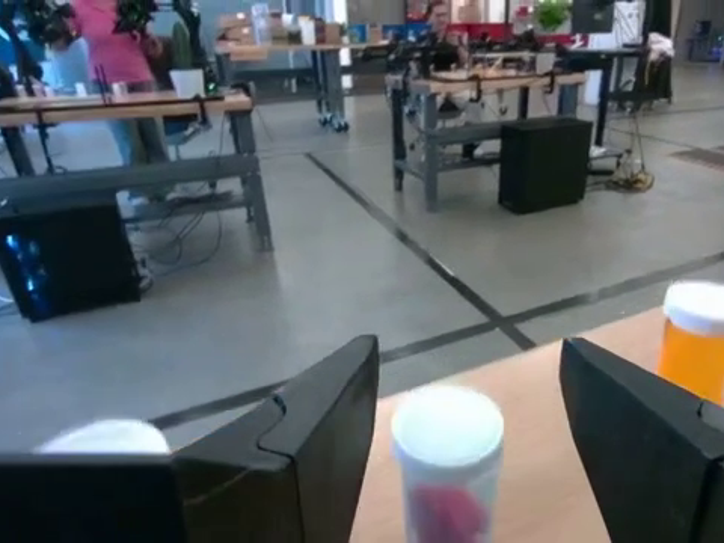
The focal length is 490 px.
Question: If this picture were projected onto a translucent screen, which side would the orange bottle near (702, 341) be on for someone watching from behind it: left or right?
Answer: Left.

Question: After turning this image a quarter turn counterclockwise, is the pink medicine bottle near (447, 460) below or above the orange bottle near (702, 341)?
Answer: Below.

